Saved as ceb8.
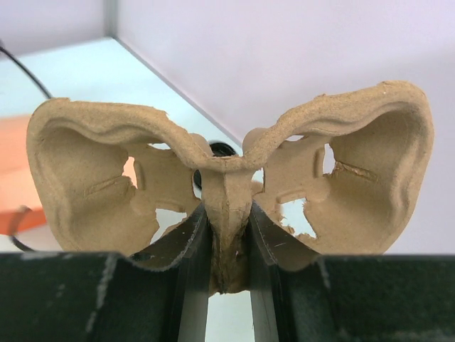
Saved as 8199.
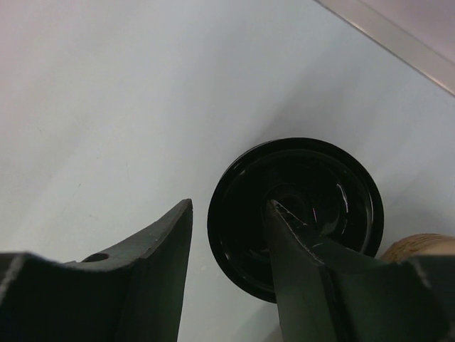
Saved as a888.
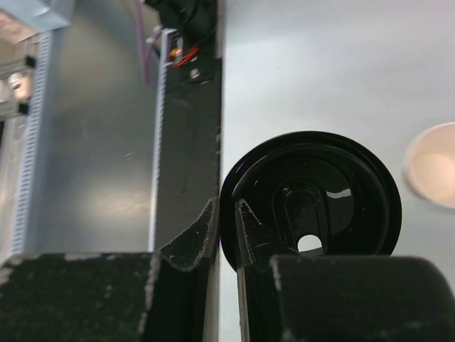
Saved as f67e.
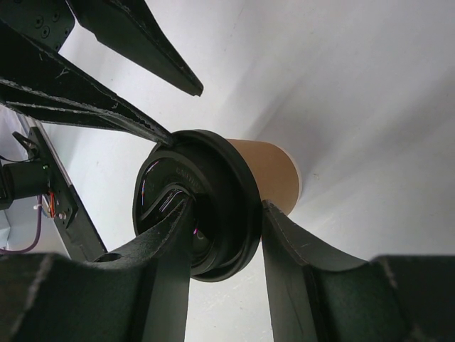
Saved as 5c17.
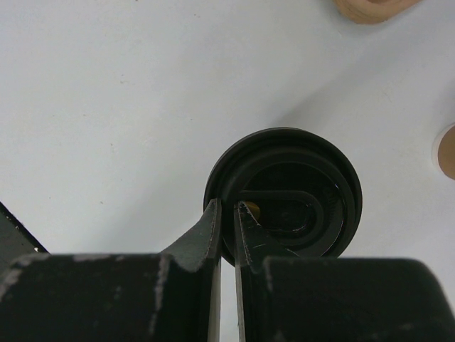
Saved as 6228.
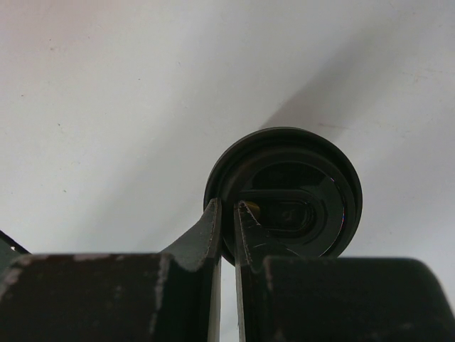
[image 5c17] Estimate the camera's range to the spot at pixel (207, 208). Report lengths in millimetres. 123 mm.
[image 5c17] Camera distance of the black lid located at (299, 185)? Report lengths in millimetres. 147 mm.
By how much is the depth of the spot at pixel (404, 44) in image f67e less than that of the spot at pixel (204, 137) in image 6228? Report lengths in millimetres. 87 mm.
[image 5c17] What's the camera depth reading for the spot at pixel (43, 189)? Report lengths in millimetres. 296 mm.
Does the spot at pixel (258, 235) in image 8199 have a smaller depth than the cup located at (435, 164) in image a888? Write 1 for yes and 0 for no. 1
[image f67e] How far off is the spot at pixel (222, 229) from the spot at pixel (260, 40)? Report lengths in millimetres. 159 mm.
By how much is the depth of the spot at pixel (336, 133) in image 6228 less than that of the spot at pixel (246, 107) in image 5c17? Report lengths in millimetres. 46 mm.
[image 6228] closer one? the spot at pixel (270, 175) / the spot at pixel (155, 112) The spot at pixel (270, 175).
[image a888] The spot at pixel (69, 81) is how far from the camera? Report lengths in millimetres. 644 mm.
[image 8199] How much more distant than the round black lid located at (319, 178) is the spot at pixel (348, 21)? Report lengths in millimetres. 80 mm.
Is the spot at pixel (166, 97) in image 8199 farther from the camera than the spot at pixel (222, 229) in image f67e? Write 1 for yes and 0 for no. 1
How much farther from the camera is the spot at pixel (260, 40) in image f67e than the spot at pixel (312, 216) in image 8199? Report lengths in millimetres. 58 mm.
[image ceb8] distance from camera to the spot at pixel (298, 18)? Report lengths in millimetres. 550 mm.
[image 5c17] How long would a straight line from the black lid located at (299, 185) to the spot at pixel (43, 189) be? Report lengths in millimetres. 280 mm.
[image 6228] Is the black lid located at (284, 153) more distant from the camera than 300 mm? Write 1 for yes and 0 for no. 0
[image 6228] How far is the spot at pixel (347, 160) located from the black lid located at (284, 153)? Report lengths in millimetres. 35 mm.
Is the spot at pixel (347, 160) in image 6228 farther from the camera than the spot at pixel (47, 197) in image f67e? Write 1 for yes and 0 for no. 0
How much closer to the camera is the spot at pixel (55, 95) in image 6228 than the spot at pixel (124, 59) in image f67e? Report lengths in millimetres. 84 mm.
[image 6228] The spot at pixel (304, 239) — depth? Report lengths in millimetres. 149 mm.
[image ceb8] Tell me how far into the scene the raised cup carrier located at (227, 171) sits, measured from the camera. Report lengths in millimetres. 108 mm.
